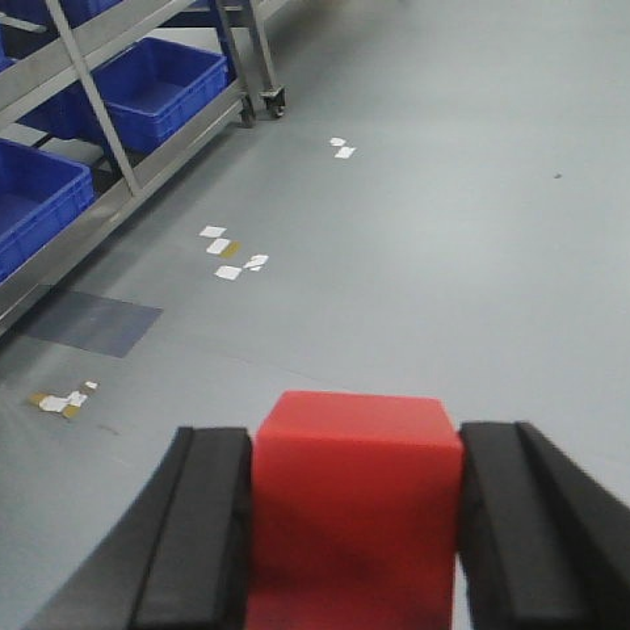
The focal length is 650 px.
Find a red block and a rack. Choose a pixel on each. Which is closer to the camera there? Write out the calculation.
Red block: pixel (355, 520), depth ≈ 10.5 cm
Rack: pixel (104, 124), depth ≈ 177.0 cm
Comparison: 10.5 < 177.0
Closer to the camera: red block
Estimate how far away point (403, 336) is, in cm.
142.9
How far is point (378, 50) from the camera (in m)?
2.573
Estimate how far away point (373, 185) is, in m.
1.878
